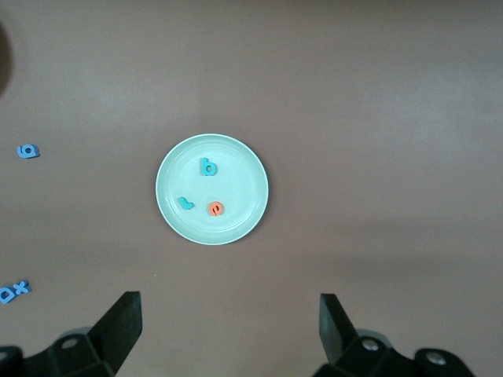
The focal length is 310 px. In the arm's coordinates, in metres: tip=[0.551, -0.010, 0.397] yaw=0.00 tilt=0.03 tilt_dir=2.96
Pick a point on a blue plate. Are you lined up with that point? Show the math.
Blue plate: pixel (212, 186)
Spot straight below the gripper: (251, 199)
Gap right in the picture ≈ -0.071 m
Gap up in the picture ≈ 0.024 m
Picture right, in the arm's axes = (cos(yaw), sin(yaw)) = (cos(0.00), sin(0.00)) = (1.000, 0.000)
Picture up, in the arm's axes = (-sin(yaw), cos(yaw)) = (0.000, 1.000)
Move = gap right · picture right + gap up · picture up = -0.071 · (1.000, 0.000) + 0.024 · (0.000, 1.000) = (-0.071, 0.024) m
Goal = tip + move = (0.551, -0.010) + (-0.071, 0.024) = (0.480, 0.014) m
Length of the move = √((-0.071)² + 0.024²) = 0.075 m
Lined up (within 0.02 m)? 0.075 ≥ 0.02, so no
